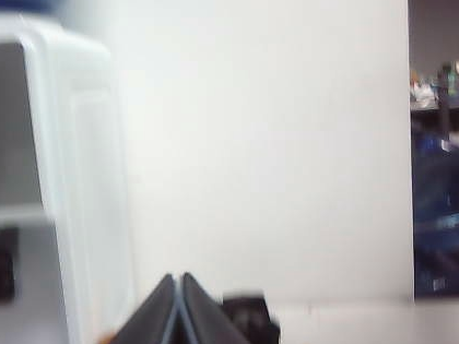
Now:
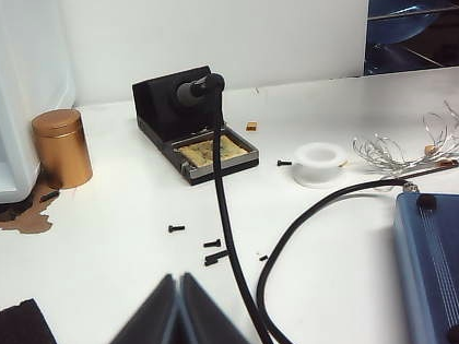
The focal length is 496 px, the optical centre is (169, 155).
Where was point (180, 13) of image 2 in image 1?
[235, 235]
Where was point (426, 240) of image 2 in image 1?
out of view
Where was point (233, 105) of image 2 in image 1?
[286, 328]
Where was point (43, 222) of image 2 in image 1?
out of view
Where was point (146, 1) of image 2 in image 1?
[205, 224]
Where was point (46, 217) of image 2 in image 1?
out of view
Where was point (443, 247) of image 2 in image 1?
out of view
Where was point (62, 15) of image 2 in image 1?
[130, 233]
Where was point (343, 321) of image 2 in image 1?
out of view
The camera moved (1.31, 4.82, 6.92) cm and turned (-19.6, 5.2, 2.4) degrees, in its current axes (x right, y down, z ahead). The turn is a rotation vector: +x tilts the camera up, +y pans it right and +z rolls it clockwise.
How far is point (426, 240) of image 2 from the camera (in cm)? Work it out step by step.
In image 1: out of view, so can't triangulate
Estimated depth ≈ 28.1 cm
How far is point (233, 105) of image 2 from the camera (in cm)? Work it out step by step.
In image 1: (286, 328)
Lens distortion: small
Without the rotation = (286, 328) rotated by (19.6, -5.2, -2.4) degrees = (237, 147)
Parallax in y = 147 - 105 = 42 px
Pixels from centre = 147 - 155 = -8 px
Depth = (focal length · move down - pixels from centre · move ahead) / parallax = (496 · 4.82 - (-8) · 6.92) / 42 = (2390.72 - (-55.36)) / 42 = 2446.08 / 42 = 58.2 cm
